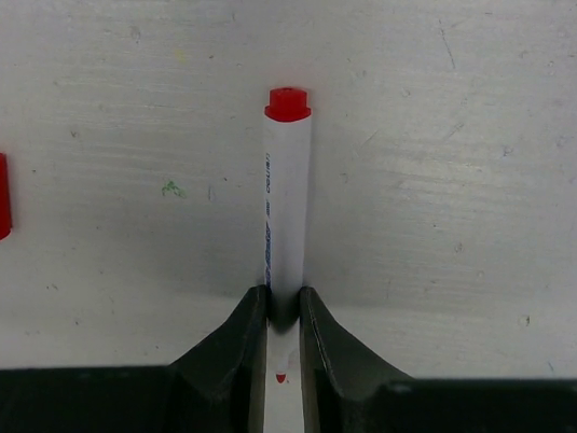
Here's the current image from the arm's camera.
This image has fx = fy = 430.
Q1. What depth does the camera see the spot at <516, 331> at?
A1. 15.1 cm

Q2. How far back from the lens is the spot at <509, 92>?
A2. 11.4 cm

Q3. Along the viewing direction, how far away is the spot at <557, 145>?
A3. 12.0 cm

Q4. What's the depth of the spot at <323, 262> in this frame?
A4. 14.3 cm

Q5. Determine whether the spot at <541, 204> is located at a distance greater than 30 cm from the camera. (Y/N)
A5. N

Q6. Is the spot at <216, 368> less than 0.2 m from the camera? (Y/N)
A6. Y

